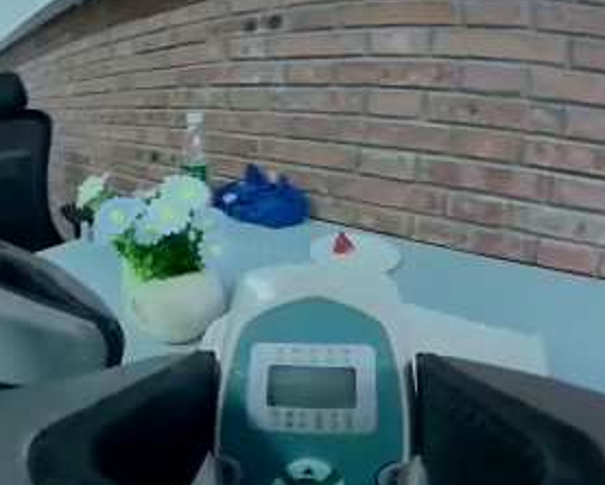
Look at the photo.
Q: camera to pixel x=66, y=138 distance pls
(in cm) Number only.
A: 131.8
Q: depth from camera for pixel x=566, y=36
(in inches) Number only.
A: 15.1
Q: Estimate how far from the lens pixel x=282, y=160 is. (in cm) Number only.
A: 74.5
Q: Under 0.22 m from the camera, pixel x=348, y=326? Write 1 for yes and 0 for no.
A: 1
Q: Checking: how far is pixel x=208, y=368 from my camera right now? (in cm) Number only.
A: 9.5
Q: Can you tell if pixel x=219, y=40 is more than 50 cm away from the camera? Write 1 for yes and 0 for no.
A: 1
